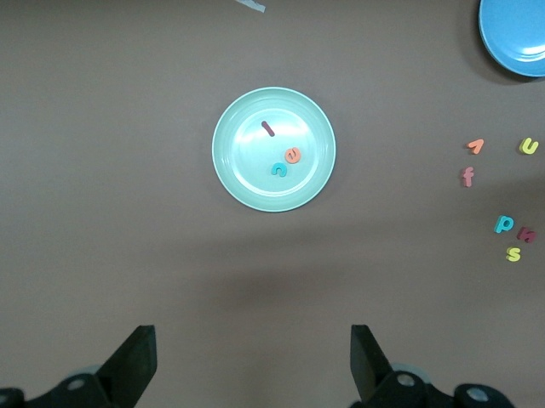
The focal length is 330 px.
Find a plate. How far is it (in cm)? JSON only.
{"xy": [273, 142], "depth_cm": 54.3}
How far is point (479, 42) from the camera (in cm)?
53.5
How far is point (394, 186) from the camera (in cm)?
56.1
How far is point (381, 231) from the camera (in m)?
0.570
